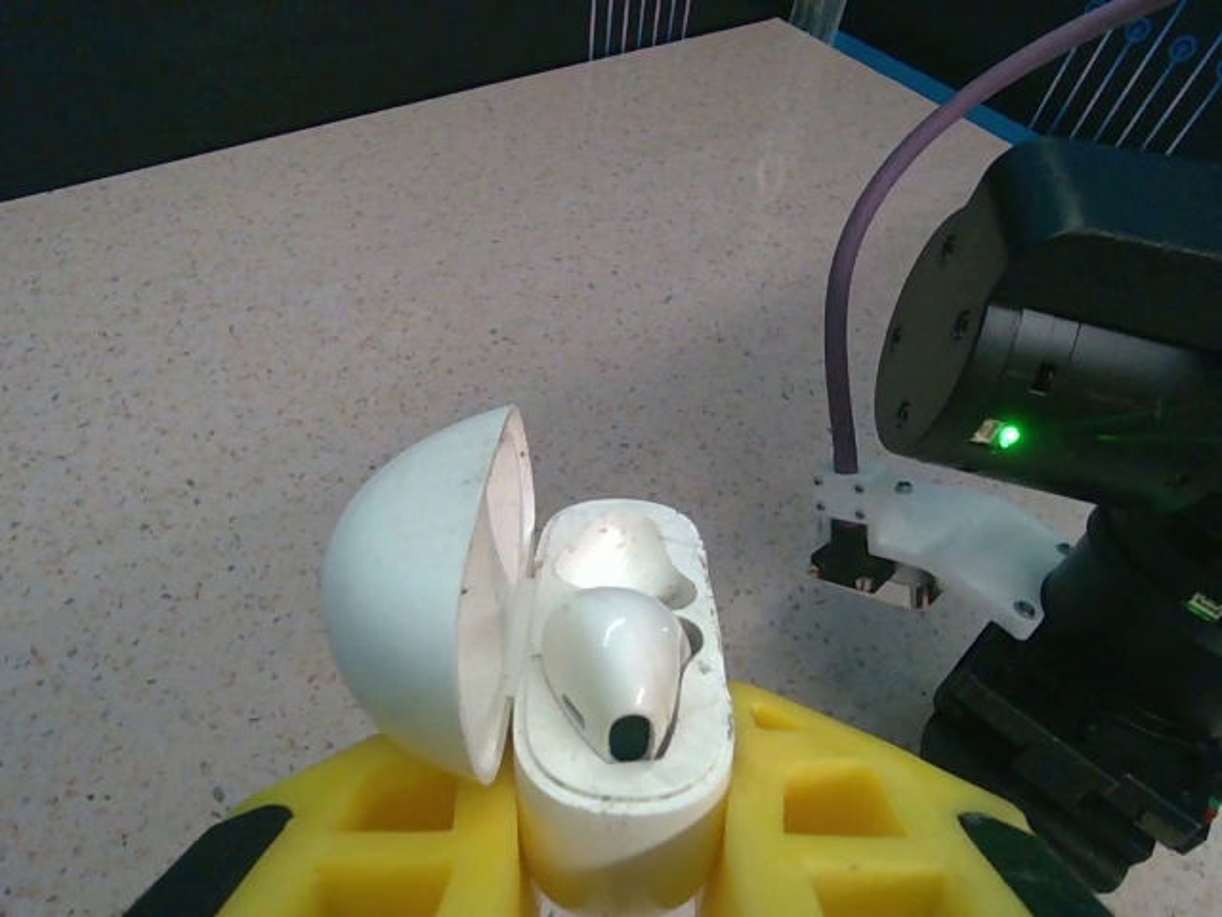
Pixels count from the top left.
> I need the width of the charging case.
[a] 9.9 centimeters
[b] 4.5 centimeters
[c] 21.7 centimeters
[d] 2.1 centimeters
[b]
